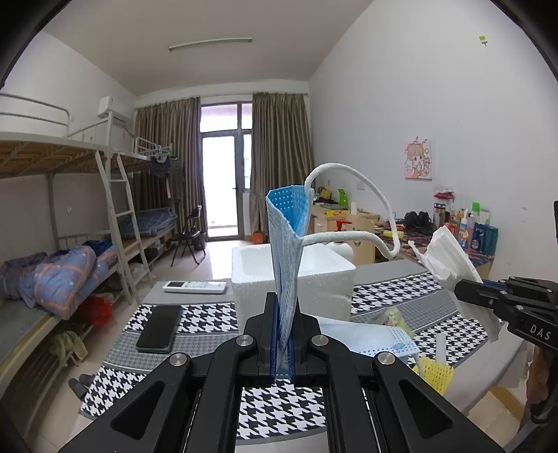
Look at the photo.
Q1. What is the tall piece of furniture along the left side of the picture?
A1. It is a bunk bed with a ladder.

Q2. How far off is the open white foam box at pixel <314, 275> from whoever took this picture, in inches?
A2. 11.1 inches

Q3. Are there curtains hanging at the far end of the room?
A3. Yes, there are.

Q4. Check: the spot at pixel <194, 286> nearer than 50 inches to camera? Answer yes or no.
A4. yes

Q5. Distance of the spot at pixel <159, 328> from the lens, in inches?
A5. 14.7 inches

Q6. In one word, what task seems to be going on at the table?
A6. Sorting

